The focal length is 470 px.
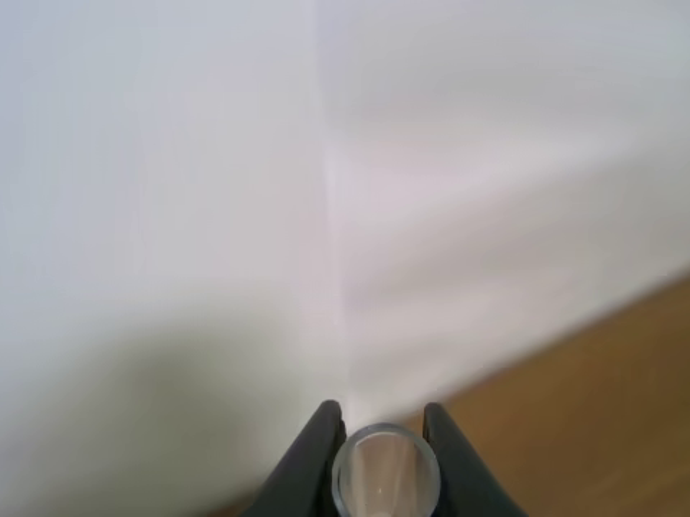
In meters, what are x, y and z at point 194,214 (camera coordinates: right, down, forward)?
(-0.077, -0.023, 0.247)

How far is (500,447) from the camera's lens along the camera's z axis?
0.416m

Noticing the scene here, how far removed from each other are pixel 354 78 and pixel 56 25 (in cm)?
12.8

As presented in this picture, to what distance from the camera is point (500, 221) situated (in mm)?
363

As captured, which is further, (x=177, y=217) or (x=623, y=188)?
(x=623, y=188)

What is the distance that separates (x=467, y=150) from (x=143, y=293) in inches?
8.49

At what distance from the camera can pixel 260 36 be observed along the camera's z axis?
21.1 cm

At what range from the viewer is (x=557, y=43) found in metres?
0.285

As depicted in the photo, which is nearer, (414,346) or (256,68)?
(256,68)

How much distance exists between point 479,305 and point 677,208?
0.266 m

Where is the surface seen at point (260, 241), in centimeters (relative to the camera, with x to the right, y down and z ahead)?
(-4.8, -1.0, 27.5)

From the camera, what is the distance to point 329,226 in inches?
11.45

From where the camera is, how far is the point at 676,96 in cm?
36.9

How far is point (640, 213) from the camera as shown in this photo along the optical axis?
448 mm

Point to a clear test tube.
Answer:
(384, 474)

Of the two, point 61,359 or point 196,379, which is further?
point 196,379

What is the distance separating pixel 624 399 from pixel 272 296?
372 millimetres

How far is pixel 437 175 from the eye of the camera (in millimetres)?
306
